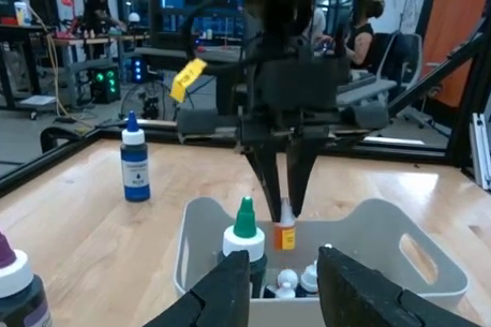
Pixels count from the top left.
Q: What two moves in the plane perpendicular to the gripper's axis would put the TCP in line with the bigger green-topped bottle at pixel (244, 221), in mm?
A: 13 millimetres left, 42 millimetres down
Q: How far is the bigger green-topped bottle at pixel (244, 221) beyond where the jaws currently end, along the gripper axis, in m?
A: about 0.121 metres
